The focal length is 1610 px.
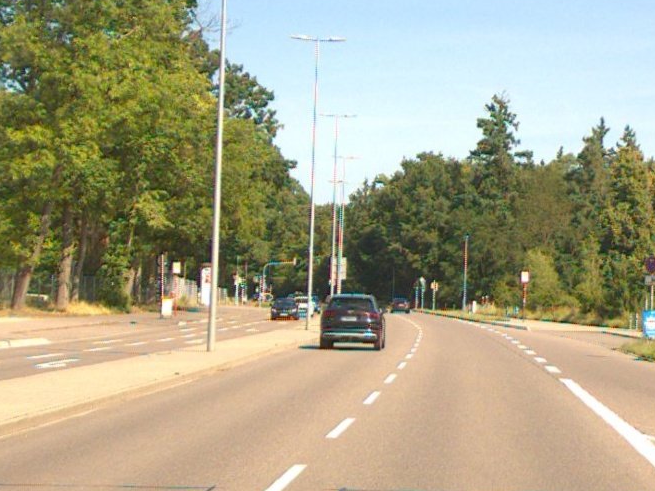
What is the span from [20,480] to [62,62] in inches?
2628

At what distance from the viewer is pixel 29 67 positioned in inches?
3219

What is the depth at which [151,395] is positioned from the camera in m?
24.7

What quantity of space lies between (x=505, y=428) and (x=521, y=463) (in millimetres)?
4087

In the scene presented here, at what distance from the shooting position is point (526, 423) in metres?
19.9

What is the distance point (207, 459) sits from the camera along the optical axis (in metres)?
15.4

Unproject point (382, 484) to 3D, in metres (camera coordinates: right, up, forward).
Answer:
(0.46, -1.91, 13.52)

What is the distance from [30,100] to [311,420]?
6095cm

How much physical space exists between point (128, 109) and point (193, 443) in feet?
202

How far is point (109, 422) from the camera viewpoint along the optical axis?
19743 millimetres

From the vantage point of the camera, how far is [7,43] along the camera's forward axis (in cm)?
7851

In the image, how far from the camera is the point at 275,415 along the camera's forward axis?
21079 millimetres

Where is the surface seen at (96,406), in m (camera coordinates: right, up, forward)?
(-3.09, -2.08, 22.29)

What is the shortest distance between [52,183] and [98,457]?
6464 centimetres

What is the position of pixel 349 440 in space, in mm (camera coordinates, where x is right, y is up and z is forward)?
(237, -2003, 17386)

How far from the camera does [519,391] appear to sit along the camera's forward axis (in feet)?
88.7

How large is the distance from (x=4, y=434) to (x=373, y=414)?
5.30m

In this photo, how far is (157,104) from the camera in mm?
78475
